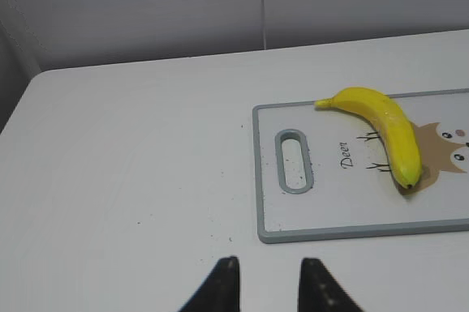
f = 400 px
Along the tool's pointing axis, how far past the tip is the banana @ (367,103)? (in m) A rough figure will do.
Something like 0.41m.
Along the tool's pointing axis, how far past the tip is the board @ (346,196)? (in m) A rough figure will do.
Something like 0.31m.
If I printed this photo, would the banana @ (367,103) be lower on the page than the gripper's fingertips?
No.
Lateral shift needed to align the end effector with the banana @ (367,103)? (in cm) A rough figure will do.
I'd say 13cm right.
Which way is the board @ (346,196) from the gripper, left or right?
Going by the photo, right.
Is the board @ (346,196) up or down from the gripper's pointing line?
It's down.
